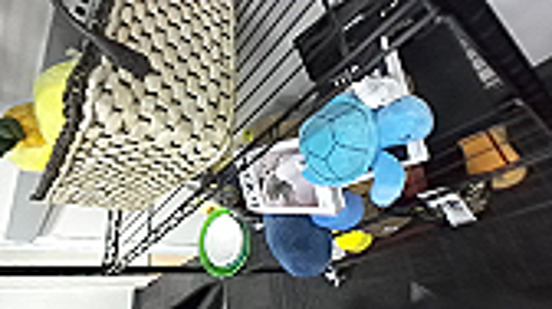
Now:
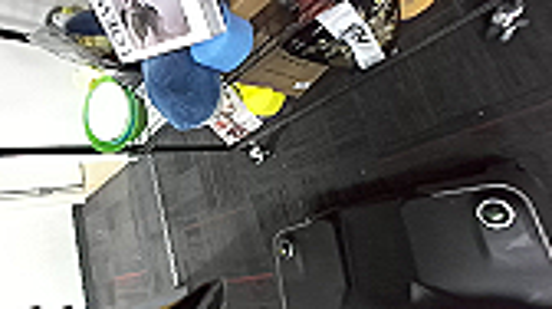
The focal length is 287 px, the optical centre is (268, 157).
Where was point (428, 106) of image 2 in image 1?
[525, 265]
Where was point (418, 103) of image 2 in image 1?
[513, 259]
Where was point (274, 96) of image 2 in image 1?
[363, 237]
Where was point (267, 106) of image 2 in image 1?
[356, 244]
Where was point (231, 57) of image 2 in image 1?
[345, 223]
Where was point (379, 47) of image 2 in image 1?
[472, 214]
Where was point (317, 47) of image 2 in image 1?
[412, 210]
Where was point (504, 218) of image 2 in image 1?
out of view
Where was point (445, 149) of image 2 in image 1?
out of view
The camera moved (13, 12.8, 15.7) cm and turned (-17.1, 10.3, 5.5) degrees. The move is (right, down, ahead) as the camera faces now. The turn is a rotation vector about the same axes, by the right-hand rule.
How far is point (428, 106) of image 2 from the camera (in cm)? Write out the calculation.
Match in image 1: (525, 265)
Lens distortion: small
Corrected for the turn = (525, 265) rotated by (17.1, -10.3, -5.5) degrees = (439, 149)
Disparity in y = 149 − 106 = 43 px
Pixels from centre = 149 − 157 = -8 px
Depth = (focal length × move down − pixels from centre × move ahead) / disparity = (287 × 12.8 − (-8) × 15.7) / 43 = (3673.6 − (-125.6)) / 43 = 3799.2 / 43 = 88.4 cm
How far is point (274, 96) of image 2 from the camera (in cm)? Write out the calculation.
Match in image 1: (363, 237)
Lens distortion: small
Corrected for the turn = (363, 237) rotated by (17.1, -10.3, -5.5) degrees = (309, 142)
Disparity in y = 142 − 96 = 46 px
Pixels from centre = 142 − 157 = -15 px
Depth = (focal length × move down − pixels from centre × move ahead) / disparity = (287 × 12.8 − (-15) × 15.7) / 46 = (3673.6 − (-235.5)) / 46 = 3909.1 / 46 = 85.0 cm
